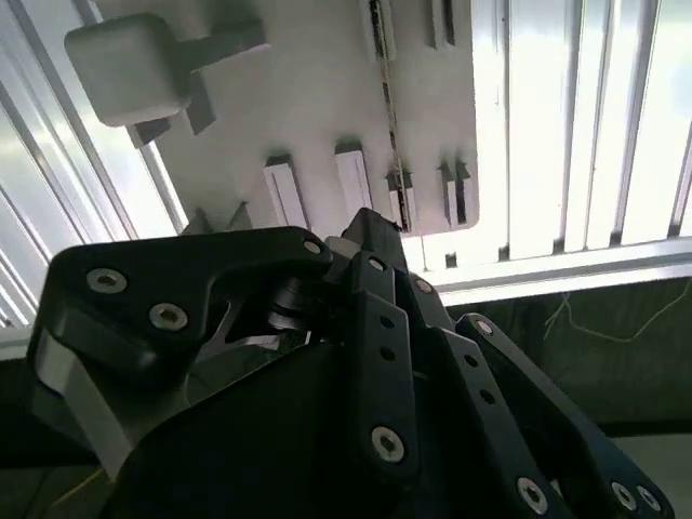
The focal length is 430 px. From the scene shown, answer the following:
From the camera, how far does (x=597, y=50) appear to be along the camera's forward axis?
247 millimetres

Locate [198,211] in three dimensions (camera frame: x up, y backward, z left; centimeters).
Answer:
(3.2, -30.7, 10.5)

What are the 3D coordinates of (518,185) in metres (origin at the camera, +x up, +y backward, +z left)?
(0.049, -0.294, -0.120)

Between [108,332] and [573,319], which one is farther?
[573,319]

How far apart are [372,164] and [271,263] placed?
195mm

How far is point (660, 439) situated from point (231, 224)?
79.81 inches

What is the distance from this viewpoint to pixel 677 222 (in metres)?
0.30

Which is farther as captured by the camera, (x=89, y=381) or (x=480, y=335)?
(x=480, y=335)

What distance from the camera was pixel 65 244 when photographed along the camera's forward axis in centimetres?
33.9

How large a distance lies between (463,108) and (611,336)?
1.47 metres

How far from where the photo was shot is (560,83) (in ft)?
0.85

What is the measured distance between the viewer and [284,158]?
0.28m

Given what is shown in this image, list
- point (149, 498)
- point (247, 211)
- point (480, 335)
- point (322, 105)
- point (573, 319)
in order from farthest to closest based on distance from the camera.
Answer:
point (573, 319), point (247, 211), point (322, 105), point (480, 335), point (149, 498)

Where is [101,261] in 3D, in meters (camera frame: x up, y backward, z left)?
(-0.001, -0.077, 0.044)

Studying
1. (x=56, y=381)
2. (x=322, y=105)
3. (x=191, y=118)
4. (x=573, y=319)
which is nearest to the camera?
(x=56, y=381)

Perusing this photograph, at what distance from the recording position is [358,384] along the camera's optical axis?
74 mm

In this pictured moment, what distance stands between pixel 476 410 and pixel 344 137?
223 millimetres

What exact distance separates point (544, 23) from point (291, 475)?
0.27m

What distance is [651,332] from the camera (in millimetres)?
1415

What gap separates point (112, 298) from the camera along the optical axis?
0.234ft

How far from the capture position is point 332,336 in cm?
10.4

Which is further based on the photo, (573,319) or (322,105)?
(573,319)

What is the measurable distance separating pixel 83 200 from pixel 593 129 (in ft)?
1.18
